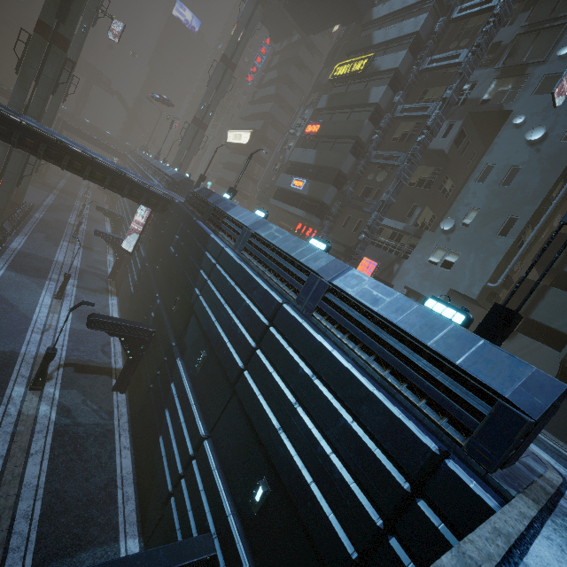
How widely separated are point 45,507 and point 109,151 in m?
72.3

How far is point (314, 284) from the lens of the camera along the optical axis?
9406 mm

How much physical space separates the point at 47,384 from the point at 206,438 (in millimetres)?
11838

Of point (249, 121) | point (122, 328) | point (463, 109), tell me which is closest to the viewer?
point (122, 328)

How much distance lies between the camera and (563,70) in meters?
17.0

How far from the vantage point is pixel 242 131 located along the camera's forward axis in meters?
47.3

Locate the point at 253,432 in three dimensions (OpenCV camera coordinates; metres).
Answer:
(-0.95, 4.78, 9.07)

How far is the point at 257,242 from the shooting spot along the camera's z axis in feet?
42.7

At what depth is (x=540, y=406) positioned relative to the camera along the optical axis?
5062 mm

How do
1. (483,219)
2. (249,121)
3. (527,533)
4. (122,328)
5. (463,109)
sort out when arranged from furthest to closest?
(249,121), (463,109), (483,219), (122,328), (527,533)

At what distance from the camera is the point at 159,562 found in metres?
7.43

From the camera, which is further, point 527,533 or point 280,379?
point 280,379

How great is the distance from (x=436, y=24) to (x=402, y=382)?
29592mm

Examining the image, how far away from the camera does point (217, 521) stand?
8742 millimetres

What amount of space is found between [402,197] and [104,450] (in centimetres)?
2694

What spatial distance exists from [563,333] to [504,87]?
1663 cm

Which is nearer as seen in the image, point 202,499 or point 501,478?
point 501,478

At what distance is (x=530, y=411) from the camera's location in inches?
198

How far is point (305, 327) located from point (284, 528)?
202 inches

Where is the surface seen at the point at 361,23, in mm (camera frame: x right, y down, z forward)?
(7947, -26656, 29062)

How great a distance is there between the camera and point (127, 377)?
18.0 m

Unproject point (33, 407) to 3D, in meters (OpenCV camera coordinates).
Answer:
(-12.84, 6.34, 14.55)
